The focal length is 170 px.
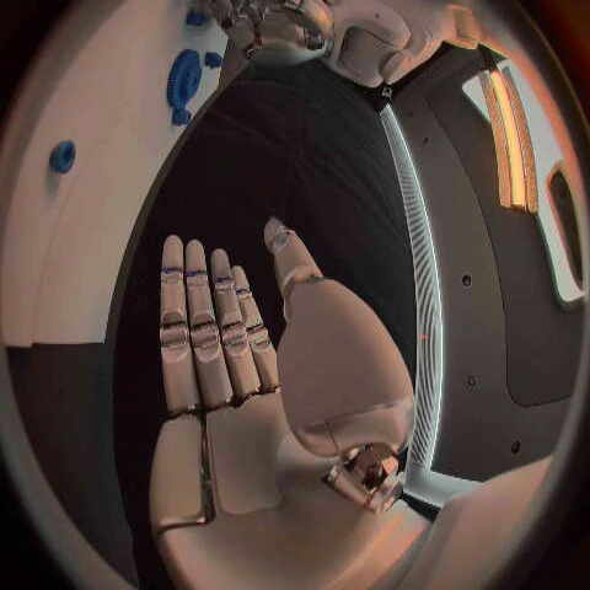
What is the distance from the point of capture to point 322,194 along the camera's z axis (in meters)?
0.81

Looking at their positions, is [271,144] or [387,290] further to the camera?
[387,290]

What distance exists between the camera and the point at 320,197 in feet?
2.63

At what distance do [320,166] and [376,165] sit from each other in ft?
2.67

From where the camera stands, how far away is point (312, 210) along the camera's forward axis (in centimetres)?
76.1

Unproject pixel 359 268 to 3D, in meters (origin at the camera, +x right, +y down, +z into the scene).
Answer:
(0.371, -0.119, 0.860)

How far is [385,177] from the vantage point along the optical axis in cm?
127.3

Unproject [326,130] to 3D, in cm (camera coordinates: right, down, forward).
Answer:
(25.0, -94.6, 95.9)

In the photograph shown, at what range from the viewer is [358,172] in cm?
104.1

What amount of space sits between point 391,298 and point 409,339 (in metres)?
0.31

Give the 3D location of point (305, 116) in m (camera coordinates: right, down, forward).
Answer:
(0.095, -0.977, 0.881)

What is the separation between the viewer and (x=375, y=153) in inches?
50.92

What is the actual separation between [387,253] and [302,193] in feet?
2.27

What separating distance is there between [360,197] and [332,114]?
70.5 cm

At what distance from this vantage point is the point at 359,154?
111.9cm

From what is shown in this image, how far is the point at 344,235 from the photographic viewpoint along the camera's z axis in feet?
2.77

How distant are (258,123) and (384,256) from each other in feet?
3.23

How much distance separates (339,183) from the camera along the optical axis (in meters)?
0.91

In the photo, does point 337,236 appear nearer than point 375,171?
Yes

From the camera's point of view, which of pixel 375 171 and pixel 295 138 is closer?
pixel 295 138

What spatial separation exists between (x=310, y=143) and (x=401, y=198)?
1.14 m
